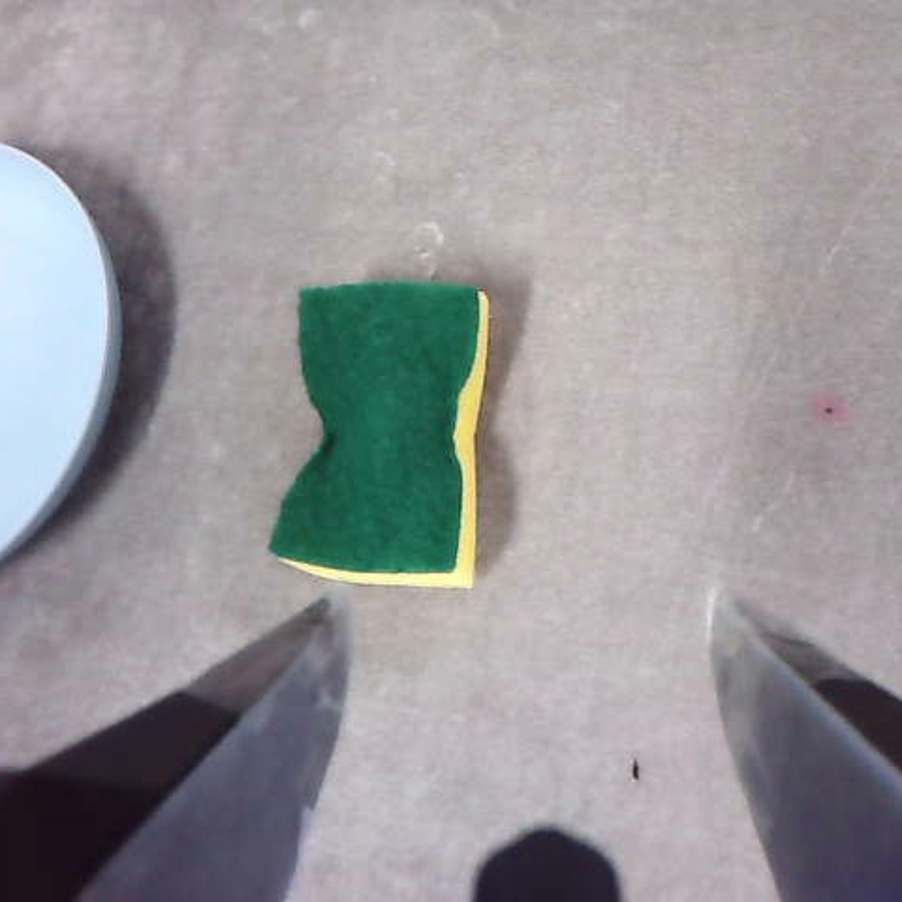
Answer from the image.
In photo terms, if a rope tied to the plate at [19, 324] is pulled rightwards, does the plate at [19, 324] move toward the centre or away from the centre?
Toward the centre
Using clock directions with 12 straight ahead, is the plate at [19, 324] nearer 9 o'clock or 3 o'clock for someone in front of the camera facing it?
3 o'clock
